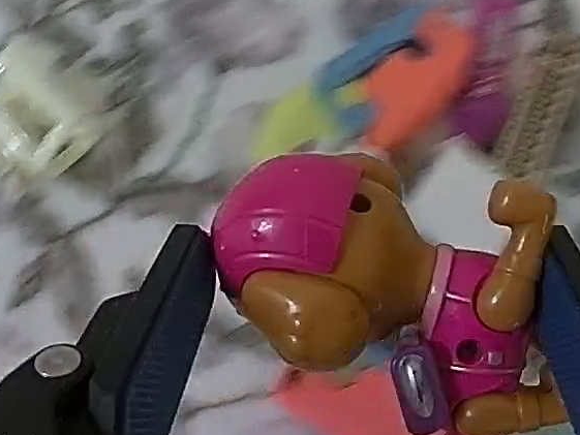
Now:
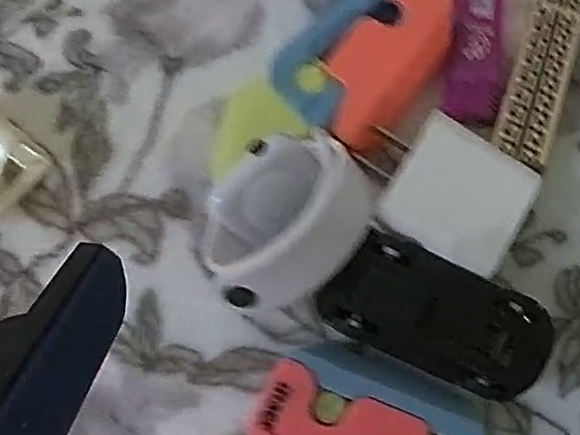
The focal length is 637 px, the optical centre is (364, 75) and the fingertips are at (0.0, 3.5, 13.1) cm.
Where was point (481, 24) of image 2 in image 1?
[490, 67]
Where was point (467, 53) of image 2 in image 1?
[478, 90]
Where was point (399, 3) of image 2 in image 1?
[428, 42]
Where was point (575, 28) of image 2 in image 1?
[566, 80]
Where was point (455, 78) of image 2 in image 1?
[466, 110]
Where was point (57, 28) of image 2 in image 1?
[113, 15]
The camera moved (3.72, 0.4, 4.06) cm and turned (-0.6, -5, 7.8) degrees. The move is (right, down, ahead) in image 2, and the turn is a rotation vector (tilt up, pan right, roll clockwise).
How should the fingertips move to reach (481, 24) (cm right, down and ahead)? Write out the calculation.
Match in image 1: (490, 67)
Lens distortion: small
Without the rotation = (490, 67) rotated by (0.6, 5, -7.8) degrees = (546, 39)
Parallax in x = 546 - 481 = 65 px
Pixels from centre = 546 - 364 = 182 px
Depth = (focal length * move right - pixels from centre * move ahead) / parallax = (637 * 3.72 - 182 * 4.06) / 65 = (2369.64 - 738.92) / 65 = 1630.72 / 65 = 25.1 cm
Right of the camera = (x - centre x) * depth / focal length = (481 - 364) * 25.1 / 637 = 4.6 cm
Down from the camera = (y - centre y) * depth / focal length = (24 - 75) * 25.1 / 637 = -2.0 cm
From the fingertips = (right, down, depth) - fingertips = (4.6, -2.0, 25.1) - (0.0, 3.5, 13.1) = (4.6, -5.5, 12.0) cm
Is that point where the fingertips would close? no
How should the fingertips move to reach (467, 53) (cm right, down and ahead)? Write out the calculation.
Match in image 1: (478, 90)
Lens distortion: small
Without the rotation = (478, 90) rotated by (0.6, 5, -7.8) degrees = (537, 64)
Parallax in x = 537 - 467 = 70 px
Pixels from centre = 537 - 364 = 173 px
Depth = (focal length * move right - pixels from centre * move ahead) / parallax = (637 * 3.72 - 173 * 4.06) / 70 = (2369.64 - 702.38) / 70 = 1667.26 / 70 = 23.8 cm
Right of the camera = (x - centre x) * depth / focal length = (467 - 364) * 23.8 / 637 = 3.8 cm
Down from the camera = (y - centre y) * depth / focal length = (53 - 75) * 23.8 / 637 = -0.8 cm
From the fingertips = (right, down, depth) - fingertips = (3.8, -0.8, 23.8) - (0.0, 3.5, 13.1) = (3.8, -4.3, 10.7) cm
Is that point where the fingertips would close? no
